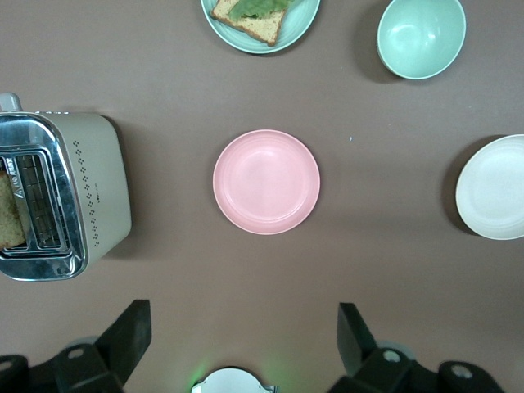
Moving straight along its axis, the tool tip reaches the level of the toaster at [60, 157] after 0.278 m.
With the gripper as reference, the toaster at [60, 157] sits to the left.
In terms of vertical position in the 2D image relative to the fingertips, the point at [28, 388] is further down.
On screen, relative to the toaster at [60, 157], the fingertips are lower.
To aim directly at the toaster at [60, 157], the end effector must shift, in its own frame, up.
